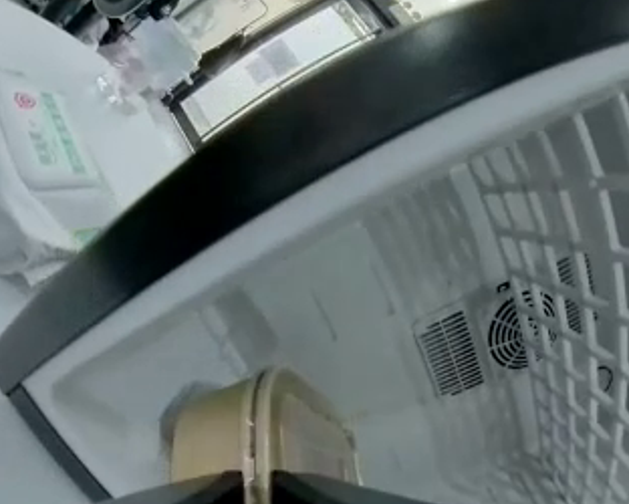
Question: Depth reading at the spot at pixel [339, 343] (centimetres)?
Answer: ~28.7 cm.

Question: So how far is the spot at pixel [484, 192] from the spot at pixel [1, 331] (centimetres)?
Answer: ~36.4 cm.

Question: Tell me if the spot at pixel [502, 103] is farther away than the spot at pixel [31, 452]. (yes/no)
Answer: No.

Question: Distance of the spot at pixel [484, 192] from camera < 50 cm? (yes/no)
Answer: Yes.

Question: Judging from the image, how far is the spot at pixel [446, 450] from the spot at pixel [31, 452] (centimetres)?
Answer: ~39.4 cm.

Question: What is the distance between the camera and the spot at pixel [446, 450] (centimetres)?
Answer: ~30.2 cm.

